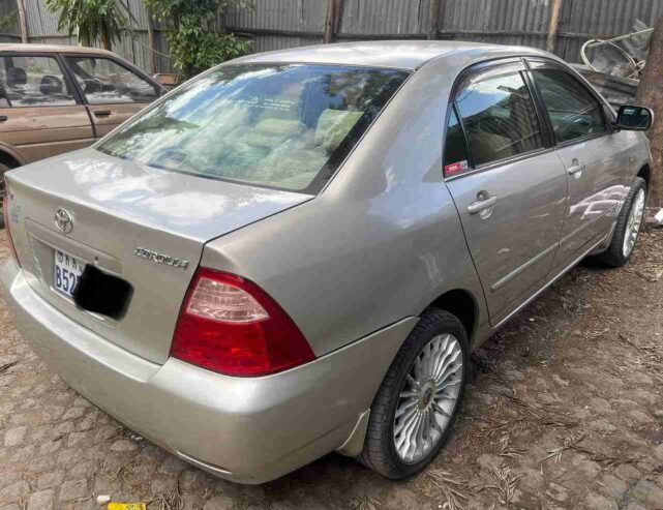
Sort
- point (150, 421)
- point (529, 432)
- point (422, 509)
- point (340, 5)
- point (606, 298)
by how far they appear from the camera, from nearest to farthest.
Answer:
1. point (150, 421)
2. point (422, 509)
3. point (529, 432)
4. point (606, 298)
5. point (340, 5)

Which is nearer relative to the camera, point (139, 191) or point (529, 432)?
point (139, 191)

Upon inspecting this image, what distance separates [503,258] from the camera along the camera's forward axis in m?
2.53

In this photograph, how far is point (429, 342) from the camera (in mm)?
2188

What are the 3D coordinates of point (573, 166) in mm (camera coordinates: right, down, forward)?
(1335, -491, 3105)

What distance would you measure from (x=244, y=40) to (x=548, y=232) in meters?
8.65

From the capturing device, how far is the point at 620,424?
267cm

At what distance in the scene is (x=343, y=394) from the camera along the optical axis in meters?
1.81

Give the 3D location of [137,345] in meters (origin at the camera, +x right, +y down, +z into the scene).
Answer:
(-0.62, 0.29, 1.81)

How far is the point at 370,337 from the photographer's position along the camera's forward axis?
1.85 m

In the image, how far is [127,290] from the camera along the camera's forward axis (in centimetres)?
177

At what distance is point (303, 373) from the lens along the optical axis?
5.47 ft

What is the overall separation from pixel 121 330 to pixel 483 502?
4.96 feet

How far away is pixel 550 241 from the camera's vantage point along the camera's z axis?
2.99 meters

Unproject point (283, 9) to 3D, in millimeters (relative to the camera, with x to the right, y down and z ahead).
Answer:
(-837, -4310, 9898)

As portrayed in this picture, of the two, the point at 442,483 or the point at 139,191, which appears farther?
the point at 442,483

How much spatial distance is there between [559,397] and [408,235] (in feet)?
4.88

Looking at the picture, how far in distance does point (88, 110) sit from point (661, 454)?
17.7 ft

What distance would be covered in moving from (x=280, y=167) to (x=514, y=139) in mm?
1303

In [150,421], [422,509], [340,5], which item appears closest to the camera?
[150,421]

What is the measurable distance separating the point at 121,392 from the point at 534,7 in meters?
7.56

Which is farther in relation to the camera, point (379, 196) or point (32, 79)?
point (32, 79)

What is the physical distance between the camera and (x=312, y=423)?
174cm
